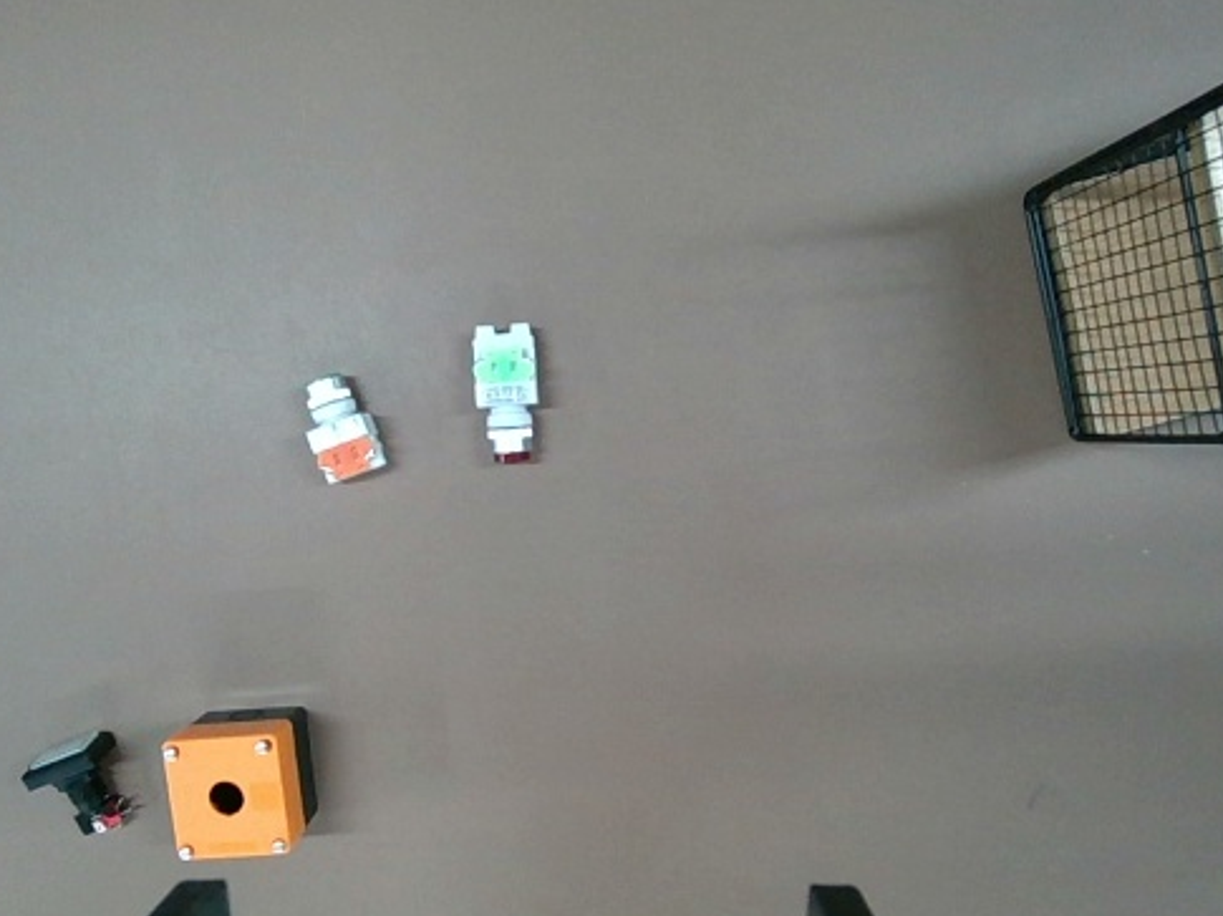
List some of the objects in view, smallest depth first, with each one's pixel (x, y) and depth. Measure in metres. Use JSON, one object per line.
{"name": "white green contact block", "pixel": [505, 359], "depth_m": 0.590}
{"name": "orange box", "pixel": [240, 780], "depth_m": 0.595}

